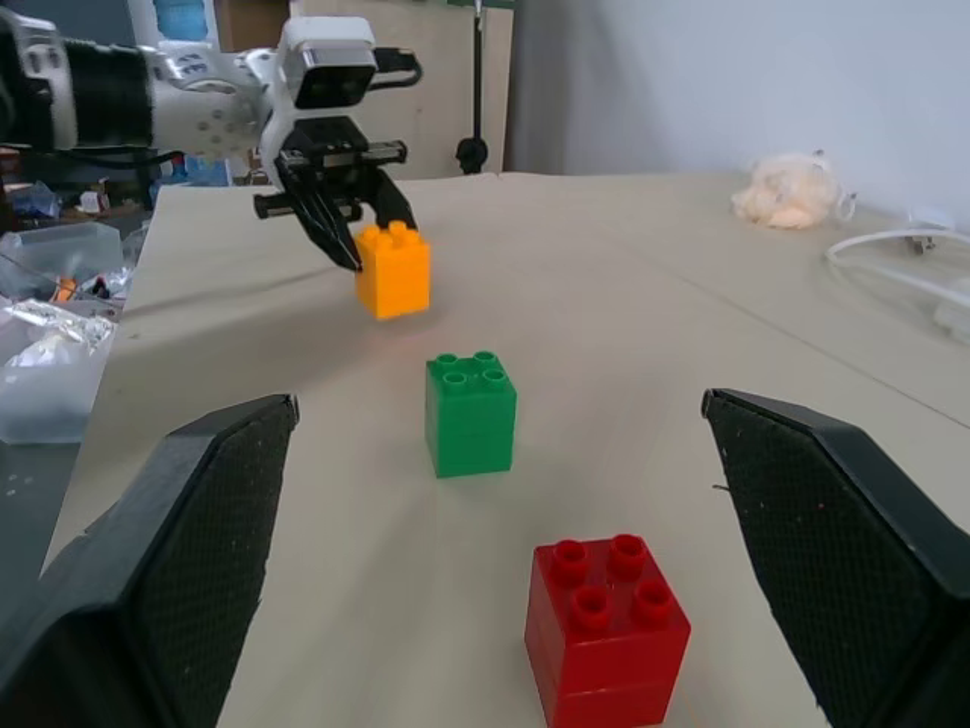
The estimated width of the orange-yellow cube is 3.7 cm.
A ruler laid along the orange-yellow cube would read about 5.3 cm.
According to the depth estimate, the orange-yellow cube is 32.4 cm from the camera.
